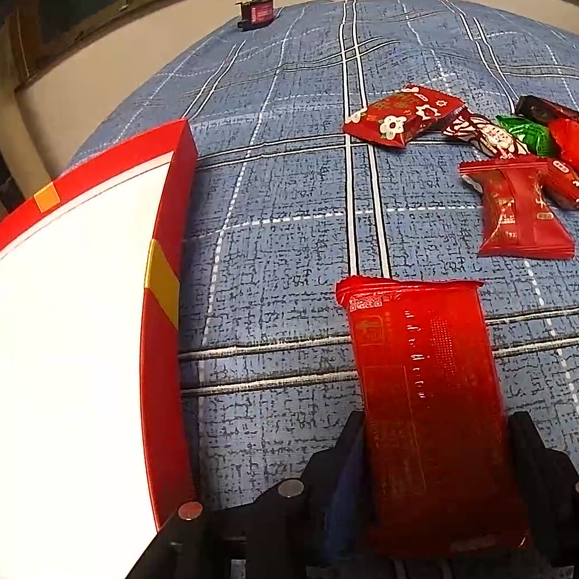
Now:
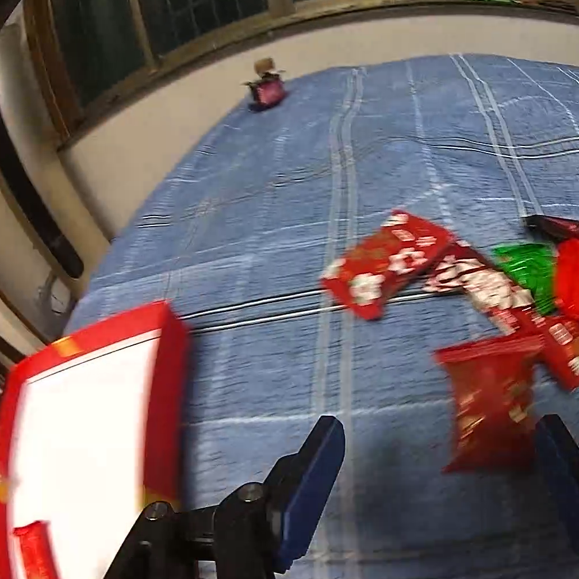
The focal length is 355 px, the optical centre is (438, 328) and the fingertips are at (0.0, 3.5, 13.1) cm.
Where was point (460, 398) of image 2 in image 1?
[491, 194]
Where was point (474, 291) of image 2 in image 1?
[486, 136]
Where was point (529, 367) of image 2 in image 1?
[541, 185]
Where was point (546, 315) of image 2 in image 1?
[546, 158]
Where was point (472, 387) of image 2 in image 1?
[502, 182]
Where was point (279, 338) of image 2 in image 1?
[301, 164]
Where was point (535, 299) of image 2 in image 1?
[534, 150]
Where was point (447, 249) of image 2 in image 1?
[458, 111]
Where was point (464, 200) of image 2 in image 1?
[467, 87]
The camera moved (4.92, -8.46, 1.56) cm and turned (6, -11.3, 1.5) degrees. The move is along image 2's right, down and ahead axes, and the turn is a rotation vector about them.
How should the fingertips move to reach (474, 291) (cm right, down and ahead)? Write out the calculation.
Same point in image 1: (486, 136)
Lens distortion: too large to triangulate
Depth by eye ≈ 19.2 cm
Right of the camera = (x - centre x) × depth / focal length = (474 - 438) × 19.2 / 355 = 1.9 cm
Down from the camera = (y - centre y) × depth / focal length = (291 - 328) × 19.2 / 355 = -2.0 cm
Offset = (right, down, depth) - fingertips = (1.9, -2.0, 19.2) - (0.0, 3.5, 13.1) = (1.9, -5.5, 6.1) cm
Would the fingertips close on that exact spot? no
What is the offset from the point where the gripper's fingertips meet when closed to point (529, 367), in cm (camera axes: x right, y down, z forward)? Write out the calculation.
Same point in image 1: (541, 185)
Lens distortion: too large to triangulate
Depth by eye ≈ 16.1 cm
Right of the camera = (x - centre x) × depth / focal length = (529 - 438) × 16.1 / 355 = 4.1 cm
Down from the camera = (y - centre y) × depth / focal length = (367 - 328) × 16.1 / 355 = 1.8 cm
Offset = (right, down, depth) - fingertips = (4.1, 1.8, 16.1) - (0.0, 3.5, 13.1) = (4.1, -1.7, 3.0) cm
Would the fingertips close on that exact spot? no
